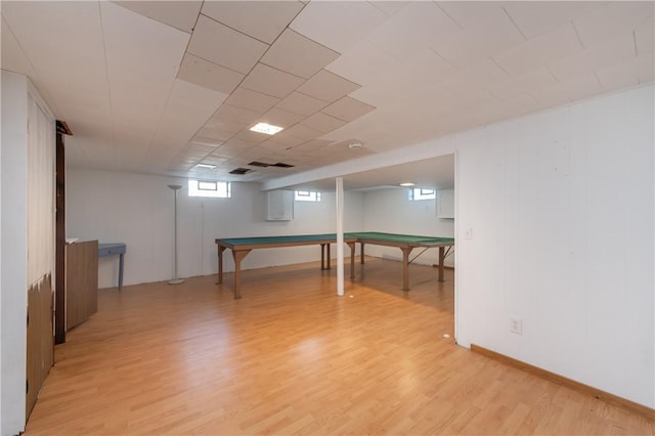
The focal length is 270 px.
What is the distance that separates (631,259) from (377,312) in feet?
8.49

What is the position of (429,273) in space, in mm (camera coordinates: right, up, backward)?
(2379, -1303, -6258)

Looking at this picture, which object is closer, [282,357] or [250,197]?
[282,357]

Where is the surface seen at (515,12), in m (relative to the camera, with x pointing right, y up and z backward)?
(0.81, 0.89, -1.16)

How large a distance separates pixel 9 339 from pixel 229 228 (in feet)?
17.0

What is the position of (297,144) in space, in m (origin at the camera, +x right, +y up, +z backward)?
(-0.37, 0.91, -3.32)

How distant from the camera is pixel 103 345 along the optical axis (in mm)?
2811

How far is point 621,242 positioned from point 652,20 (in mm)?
1388

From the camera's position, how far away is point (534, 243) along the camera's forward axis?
230 cm

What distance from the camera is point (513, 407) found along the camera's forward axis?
187cm

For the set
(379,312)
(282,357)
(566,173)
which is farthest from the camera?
(379,312)

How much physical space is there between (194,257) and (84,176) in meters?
2.55

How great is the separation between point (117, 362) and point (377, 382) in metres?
2.36

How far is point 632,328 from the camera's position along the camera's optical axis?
185cm

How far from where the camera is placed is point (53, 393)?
2.01 metres

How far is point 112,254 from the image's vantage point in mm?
4895

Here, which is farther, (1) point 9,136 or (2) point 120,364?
(2) point 120,364

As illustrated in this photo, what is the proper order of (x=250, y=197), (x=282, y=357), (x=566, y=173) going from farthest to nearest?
(x=250, y=197) → (x=282, y=357) → (x=566, y=173)

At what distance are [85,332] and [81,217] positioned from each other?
298cm

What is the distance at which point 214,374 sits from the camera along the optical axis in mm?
2277

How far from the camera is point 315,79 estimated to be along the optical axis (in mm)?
1733

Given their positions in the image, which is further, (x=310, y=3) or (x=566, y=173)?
(x=566, y=173)

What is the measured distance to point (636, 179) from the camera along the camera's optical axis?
6.00ft
